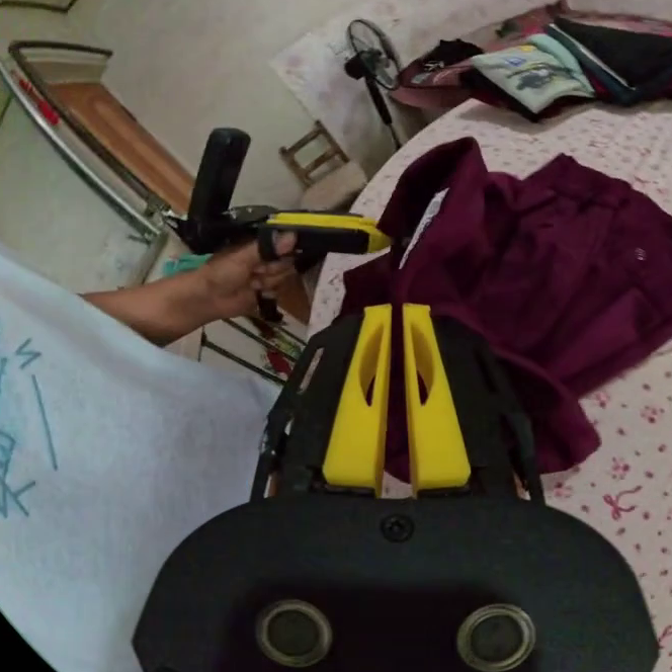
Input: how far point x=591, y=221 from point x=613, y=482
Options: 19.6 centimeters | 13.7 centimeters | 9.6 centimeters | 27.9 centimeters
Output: 27.9 centimeters
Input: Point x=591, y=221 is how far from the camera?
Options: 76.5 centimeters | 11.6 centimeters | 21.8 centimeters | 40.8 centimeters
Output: 21.8 centimeters
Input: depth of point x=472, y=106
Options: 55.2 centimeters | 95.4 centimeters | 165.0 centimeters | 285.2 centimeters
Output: 55.2 centimeters
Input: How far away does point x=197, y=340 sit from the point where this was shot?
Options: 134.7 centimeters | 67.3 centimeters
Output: 67.3 centimeters
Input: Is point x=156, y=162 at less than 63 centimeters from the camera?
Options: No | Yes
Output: No
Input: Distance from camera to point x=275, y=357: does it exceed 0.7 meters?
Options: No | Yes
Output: Yes
